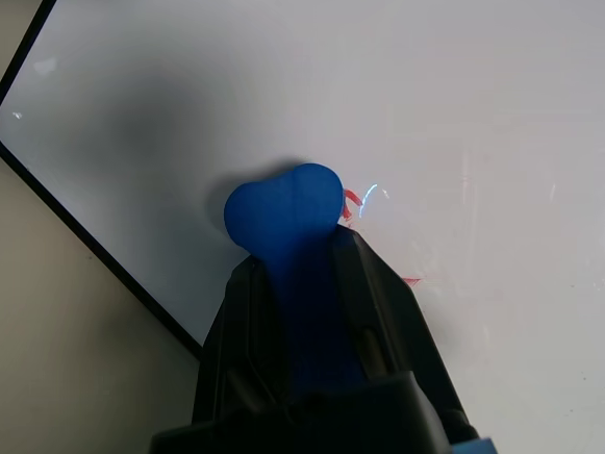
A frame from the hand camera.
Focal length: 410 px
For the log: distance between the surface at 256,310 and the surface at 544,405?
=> ~122mm
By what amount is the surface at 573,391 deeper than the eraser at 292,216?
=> ~30mm
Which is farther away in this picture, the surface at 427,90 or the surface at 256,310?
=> the surface at 427,90
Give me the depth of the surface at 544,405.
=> ~154mm
